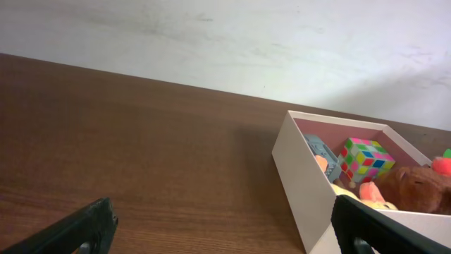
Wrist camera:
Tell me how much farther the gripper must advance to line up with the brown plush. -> 5.5 inches.
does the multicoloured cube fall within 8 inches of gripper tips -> No.
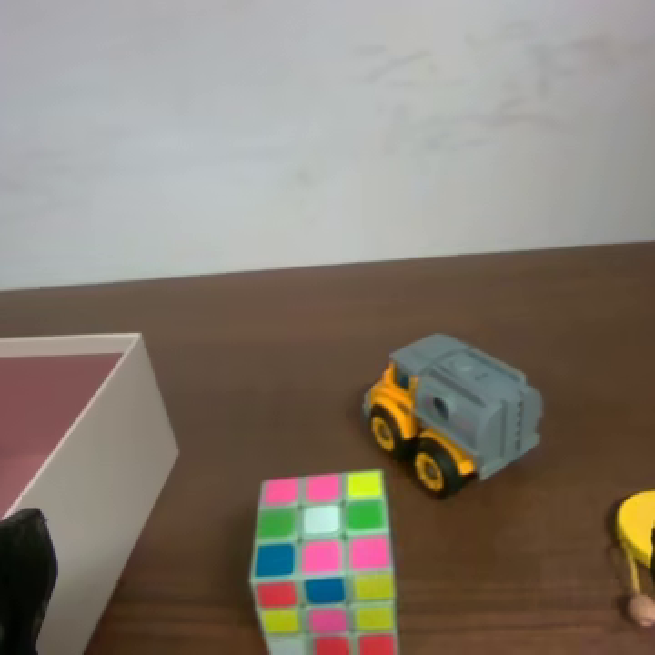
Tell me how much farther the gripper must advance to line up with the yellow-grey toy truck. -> 7.3 inches.
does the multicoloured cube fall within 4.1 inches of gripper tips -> No.
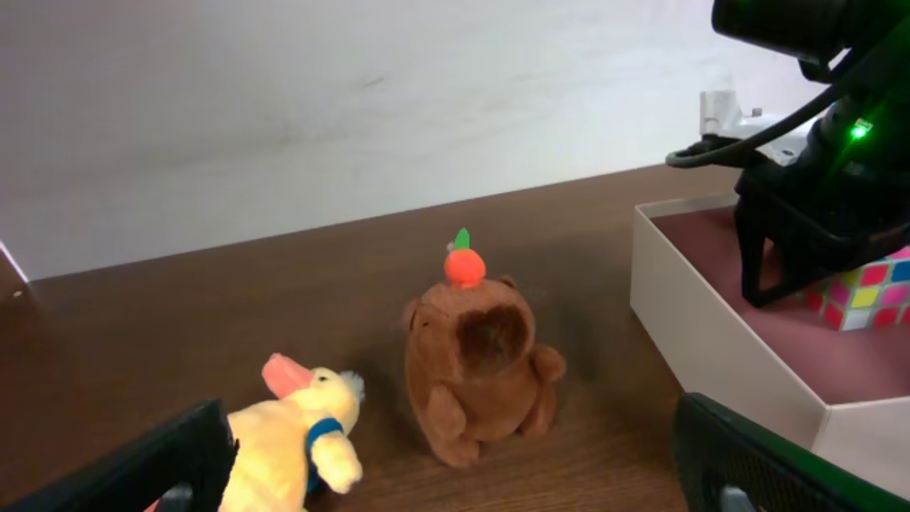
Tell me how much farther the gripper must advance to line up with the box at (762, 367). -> 3.8 inches.
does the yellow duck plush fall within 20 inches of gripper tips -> Yes.
